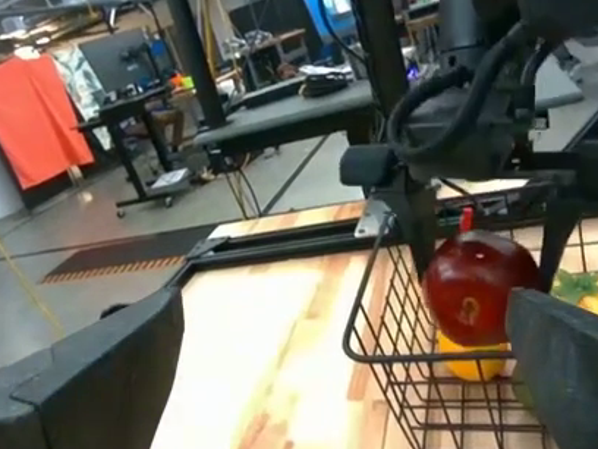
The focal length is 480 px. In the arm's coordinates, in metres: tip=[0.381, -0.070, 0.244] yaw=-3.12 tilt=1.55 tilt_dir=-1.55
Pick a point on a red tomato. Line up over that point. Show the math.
Red tomato: at (481, 266)
Going straight down, the gripper lands: below the picture
Error right in the picture ≈ 0.080 m
Error up in the picture ≈ 0.174 m
Picture right, in the arm's axes = (cos(yaw), sin(yaw)) = (cos(-3.12), sin(-3.12)) = (-1.000, -0.022)
Picture up, in the arm's axes = (-sin(yaw), cos(yaw)) = (0.022, -1.000)
Move = error right × picture right + error up × picture up = 0.080 × (-1.000, -0.022) + 0.174 × (0.022, -1.000) = (-0.076, -0.176) m
Target = tip + move = (0.381, -0.070) + (-0.076, -0.176) = (0.305, -0.246) m
Length of the move = √((-0.076)² + (-0.176)²) = 0.192 m
Already lined up (within 0.02 m)? 0.192 ≥ 0.02, so no
